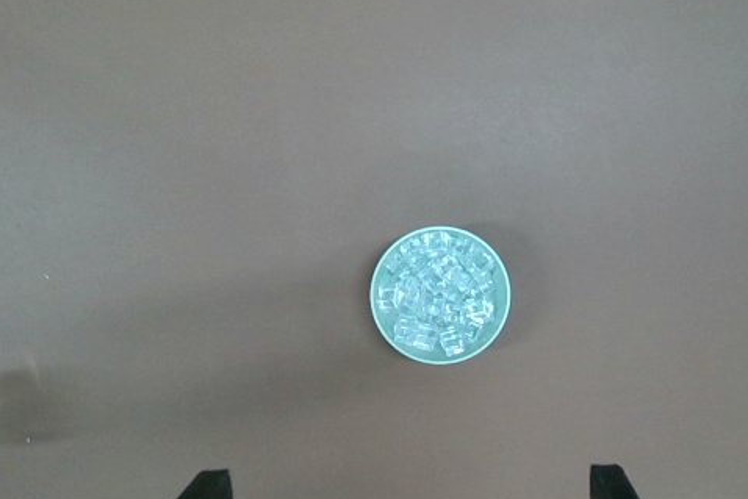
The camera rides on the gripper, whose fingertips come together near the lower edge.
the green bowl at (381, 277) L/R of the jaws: Left.
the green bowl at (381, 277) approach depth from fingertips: 42.7 centimeters.
